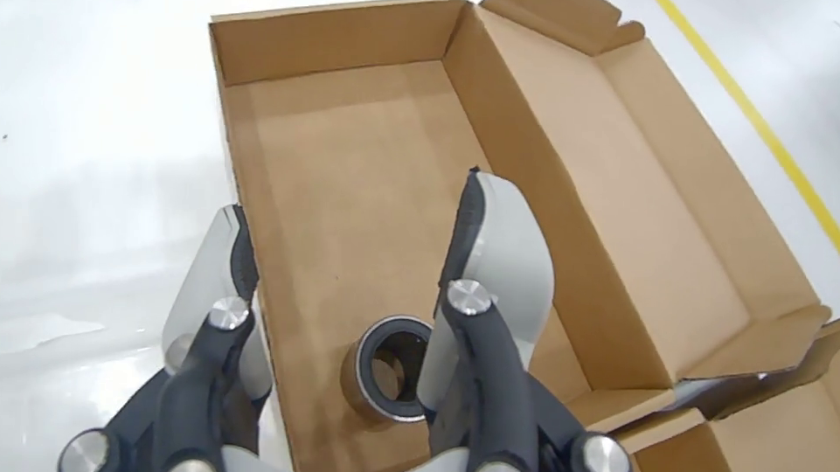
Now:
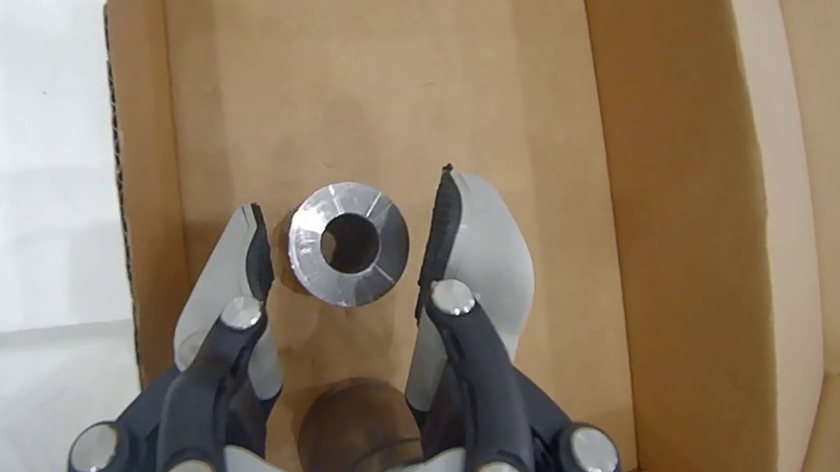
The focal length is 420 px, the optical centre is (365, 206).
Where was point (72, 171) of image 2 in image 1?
[194, 243]
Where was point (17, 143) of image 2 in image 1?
[165, 232]
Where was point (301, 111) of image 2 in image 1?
[314, 195]
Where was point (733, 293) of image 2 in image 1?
[581, 237]
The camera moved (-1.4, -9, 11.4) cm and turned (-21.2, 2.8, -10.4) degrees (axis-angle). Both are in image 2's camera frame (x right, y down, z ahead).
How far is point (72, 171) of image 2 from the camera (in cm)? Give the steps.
Match in image 1: (194, 243)
Lens distortion: small
Without the rotation = (194, 243) rotated by (21.2, -2.8, 10.4) degrees = (170, 47)
Parallax in y = 47 - 171 = -124 px
Pixels from centre = 47 - 206 = -159 px
Depth = (focal length * move down - pixels from centre * move ahead) / parallax = (420 * (-9) - (-159) * 11.4) / (-124) = (-3780 - (-1812.6)) / (-124) = -1967.4 / (-124) = 15.9 cm
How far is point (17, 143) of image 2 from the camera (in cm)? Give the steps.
Match in image 1: (165, 232)
Lens distortion: too large to triangulate
Estimated depth: about 15.5 cm
